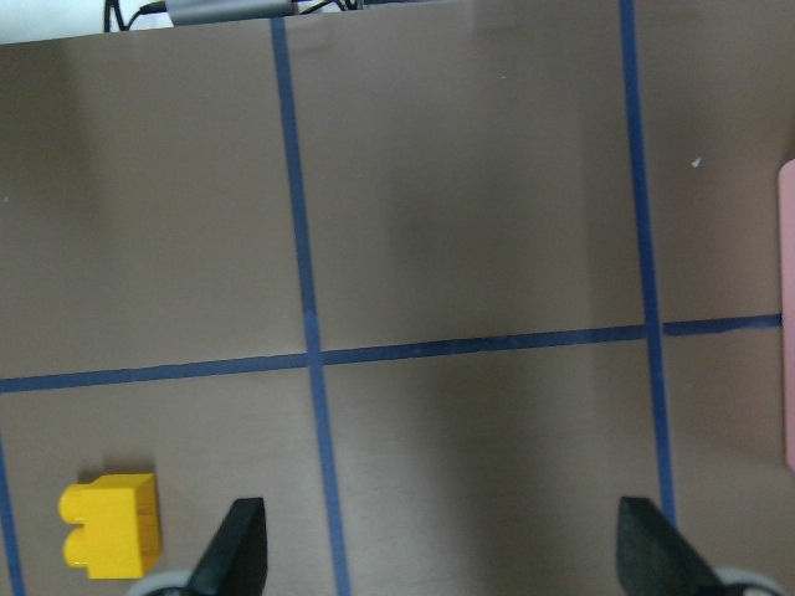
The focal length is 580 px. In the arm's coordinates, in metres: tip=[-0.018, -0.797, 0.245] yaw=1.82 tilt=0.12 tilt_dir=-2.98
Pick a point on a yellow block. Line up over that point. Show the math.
Yellow block: pixel (117, 540)
Going straight down, the gripper lands at: (418, 384)
Error right in the image ≈ -0.209 m
Error up in the image ≈ -0.100 m
Image right, in the arm's axes = (cos(yaw), sin(yaw)) = (cos(1.82), sin(1.82)) = (-0.247, 0.969)
Image up, in the arm's axes = (-sin(yaw), cos(yaw)) = (-0.969, -0.247)
Move = error right × image right + error up × image up = -0.209 × (-0.247, 0.969) + (-0.100) × (-0.969, -0.247) = (0.149, -0.178) m
Target = tip + move = (-0.018, -0.797) + (0.149, -0.178) = (0.131, -0.975) m
Length of the move = √(0.149² + (-0.178)²) = 0.232 m
Lined up already (within 0.02 m)? 0.232 ≥ 0.02, so no
